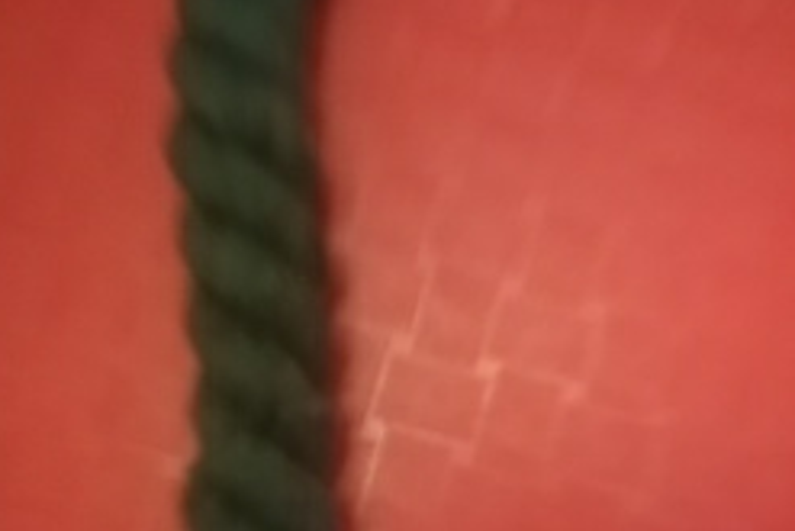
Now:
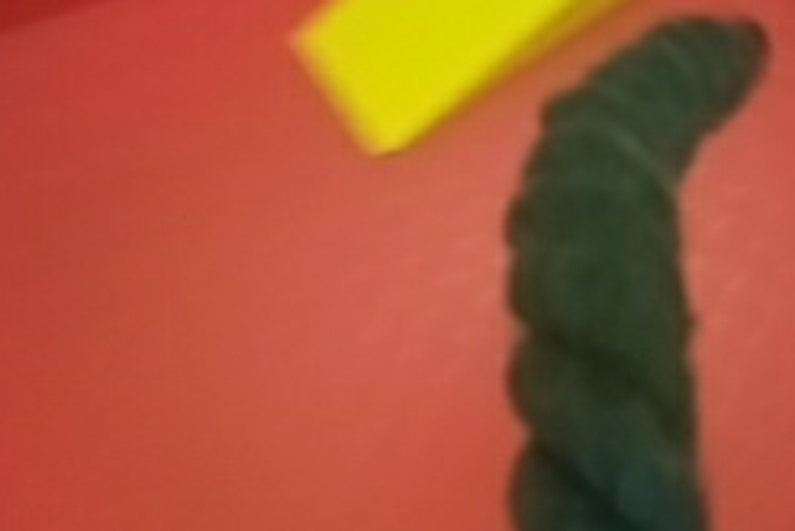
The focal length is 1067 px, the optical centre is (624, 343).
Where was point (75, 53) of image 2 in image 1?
out of view
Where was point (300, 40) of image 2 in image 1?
out of view
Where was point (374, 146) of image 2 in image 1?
out of view
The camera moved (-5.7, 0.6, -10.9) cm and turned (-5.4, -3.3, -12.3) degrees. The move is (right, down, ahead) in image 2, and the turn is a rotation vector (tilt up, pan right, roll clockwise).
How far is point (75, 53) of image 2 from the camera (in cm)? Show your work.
Match in image 1: out of view, so can't triangulate
Depth ≈ 20.3 cm
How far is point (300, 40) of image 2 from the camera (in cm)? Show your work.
Match in image 1: out of view, so can't triangulate
Depth ≈ 20.6 cm
